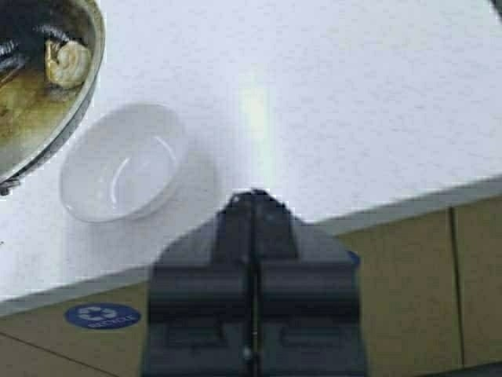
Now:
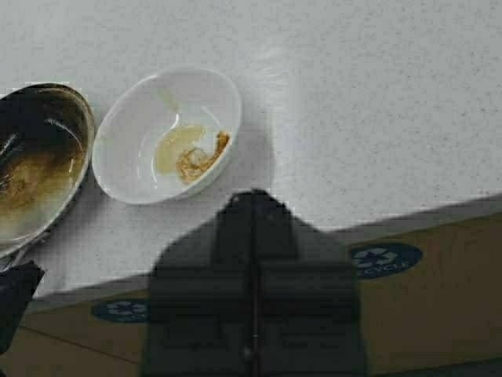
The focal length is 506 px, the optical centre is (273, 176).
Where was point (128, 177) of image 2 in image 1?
[92, 198]
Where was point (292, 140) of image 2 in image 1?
[233, 166]
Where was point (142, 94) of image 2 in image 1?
[105, 126]
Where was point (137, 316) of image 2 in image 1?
[108, 322]
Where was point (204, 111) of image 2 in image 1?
[159, 141]
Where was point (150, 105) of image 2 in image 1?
[113, 136]
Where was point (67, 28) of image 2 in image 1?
hidden
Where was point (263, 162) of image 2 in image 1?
[207, 185]
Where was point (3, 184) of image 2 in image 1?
out of view
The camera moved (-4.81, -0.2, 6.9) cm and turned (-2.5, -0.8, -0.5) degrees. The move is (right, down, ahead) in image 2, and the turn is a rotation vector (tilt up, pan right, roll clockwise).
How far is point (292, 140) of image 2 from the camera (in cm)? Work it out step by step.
Same point in image 1: (233, 166)
Lens distortion: small
Corrected for the turn = (233, 166) rotated by (2.5, 0.8, 0.5) degrees = (240, 144)
Disparity in x = 240 - 292 = -52 px
Pixels from centre = 240 - 273 = -33 px
Depth = (focal length · move right - pixels from centre · move ahead) / disparity = (506 · (-4.81) - (-33) · 6.9) / (-52) = (-2433.86 - (-227.7)) / (-52) = -2206.16 / (-52) = 42.4 cm
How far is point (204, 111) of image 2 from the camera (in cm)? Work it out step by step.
Same point in image 1: (159, 141)
Lens distortion: small
Corrected for the turn = (159, 141) rotated by (2.5, 0.8, 0.5) degrees = (166, 118)
Disparity in x = 166 - 204 = -38 px
Pixels from centre = 166 - 273 = -107 px
Depth = (focal length · move right - pixels from centre · move ahead) / disparity = (506 · (-4.81) - (-107) · 6.9) / (-38) = (-2433.86 - (-738.3)) / (-38) = -1695.56 / (-38) = 44.6 cm
